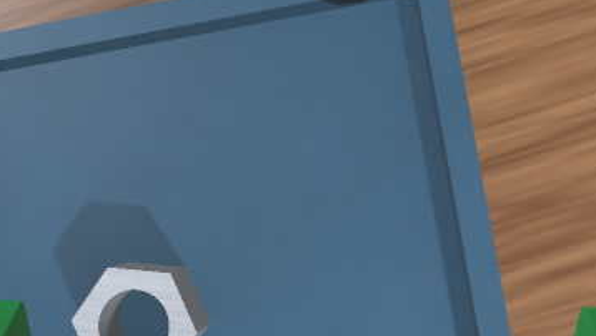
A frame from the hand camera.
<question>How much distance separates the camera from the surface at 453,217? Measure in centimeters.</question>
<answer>Approximately 17.5 cm.</answer>
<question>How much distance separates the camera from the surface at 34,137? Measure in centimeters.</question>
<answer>Approximately 18.8 cm.</answer>
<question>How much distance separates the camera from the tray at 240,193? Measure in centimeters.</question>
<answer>Approximately 18.2 cm.</answer>
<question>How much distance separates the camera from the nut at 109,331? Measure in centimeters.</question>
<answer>Approximately 17.6 cm.</answer>
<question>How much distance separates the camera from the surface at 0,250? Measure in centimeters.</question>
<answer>Approximately 18.8 cm.</answer>
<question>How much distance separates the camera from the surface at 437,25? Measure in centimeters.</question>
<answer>Approximately 16.7 cm.</answer>
